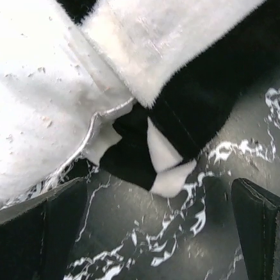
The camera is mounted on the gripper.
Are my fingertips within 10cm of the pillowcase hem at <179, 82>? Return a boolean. True
